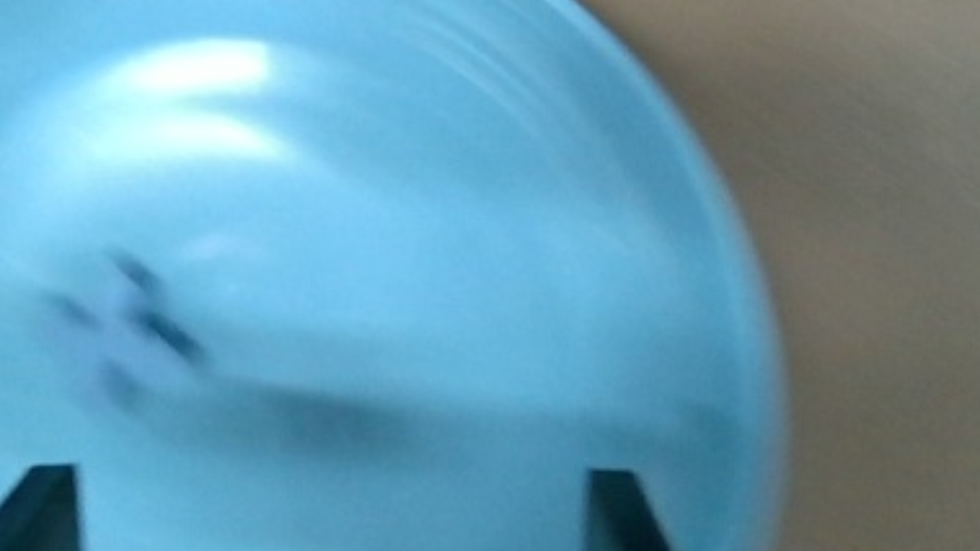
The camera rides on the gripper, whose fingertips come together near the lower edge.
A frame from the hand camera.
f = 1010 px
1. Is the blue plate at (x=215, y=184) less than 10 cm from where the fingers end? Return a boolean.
true
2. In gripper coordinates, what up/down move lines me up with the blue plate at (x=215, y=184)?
5.4 cm up
